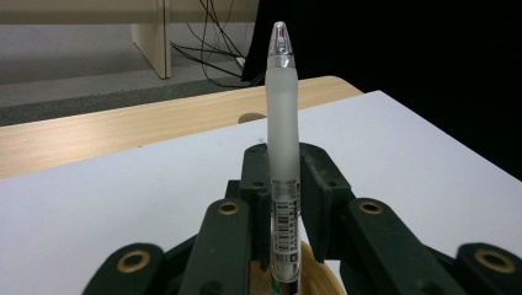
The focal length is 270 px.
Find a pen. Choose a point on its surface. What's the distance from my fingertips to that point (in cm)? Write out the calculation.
Where the fingertips would meet: at (283, 165), depth ≈ 11.4 cm
Pen: at (281, 73), depth ≈ 9.1 cm
Forward = object depth − fingertip depth = 9.1 − 11.4 = -2.3 cm
Right of the fingertips ≈ -0.3 cm
Down from the fingertips ≈ -3.3 cm
Distance = √(forward² + right² + down²) = √((-2.3)² + (-0.3)² + (-3.3)²) = 4.0 cm
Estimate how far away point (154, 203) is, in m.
0.22
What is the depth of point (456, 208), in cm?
28.3
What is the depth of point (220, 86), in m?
1.71
